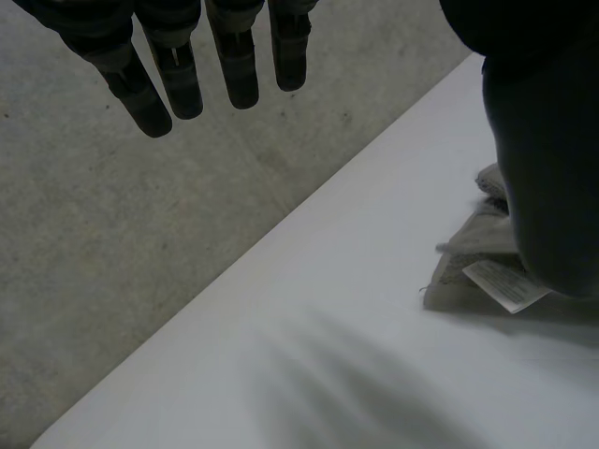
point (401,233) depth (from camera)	40.7 centimetres
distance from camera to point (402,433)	21.8 centimetres
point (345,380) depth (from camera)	28.1 centimetres
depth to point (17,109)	49.7 centimetres
